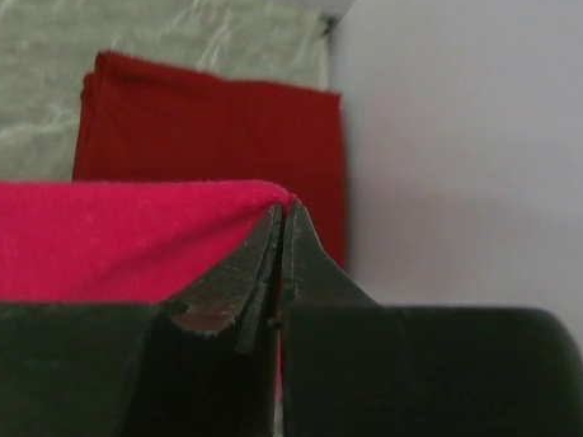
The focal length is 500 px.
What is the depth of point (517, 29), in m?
0.358
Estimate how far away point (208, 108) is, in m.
0.526
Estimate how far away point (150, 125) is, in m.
0.498
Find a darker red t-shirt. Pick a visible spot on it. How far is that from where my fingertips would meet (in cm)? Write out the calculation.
Where the fingertips would meet: at (285, 217), depth ≈ 14.9 cm
Darker red t-shirt: at (211, 140), depth ≈ 51.5 cm
Ahead = object depth - fingertip depth = 51.5 - 14.9 = 36.6 cm
Right of the fingertips ≈ -9.0 cm
Down from the fingertips ≈ -3.3 cm
Distance = sqrt(ahead^2 + right^2 + down^2) = sqrt(36.6^2 + (-9.0)^2 + (-3.3)^2) = 37.8 cm
